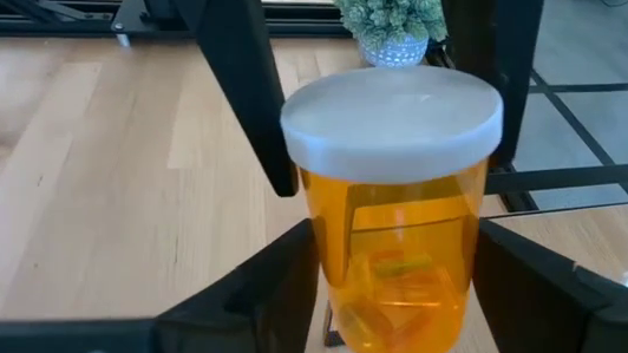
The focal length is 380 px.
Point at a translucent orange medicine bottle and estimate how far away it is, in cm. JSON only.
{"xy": [393, 130], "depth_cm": 7.5}
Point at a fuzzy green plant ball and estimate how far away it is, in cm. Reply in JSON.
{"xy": [387, 2], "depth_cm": 45.4}
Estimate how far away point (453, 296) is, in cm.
9.7
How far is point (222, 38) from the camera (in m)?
0.081
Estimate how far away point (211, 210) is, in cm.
34.9
